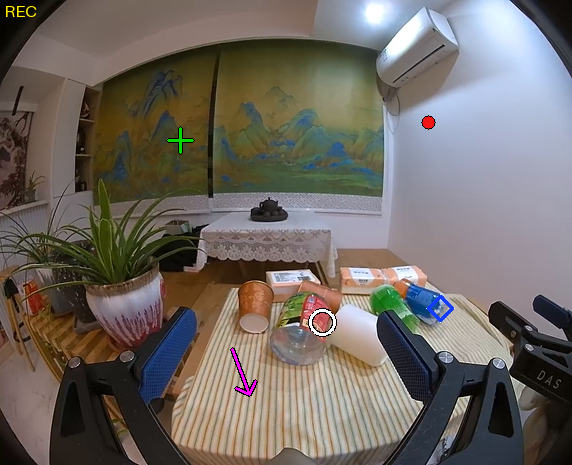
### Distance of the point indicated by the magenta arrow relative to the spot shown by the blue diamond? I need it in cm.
37.5 cm

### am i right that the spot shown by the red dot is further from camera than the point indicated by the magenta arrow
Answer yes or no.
yes

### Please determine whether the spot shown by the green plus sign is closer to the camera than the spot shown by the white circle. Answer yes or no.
no

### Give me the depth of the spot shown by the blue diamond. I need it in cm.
34.4 cm

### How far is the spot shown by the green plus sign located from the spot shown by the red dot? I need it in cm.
197.0 cm

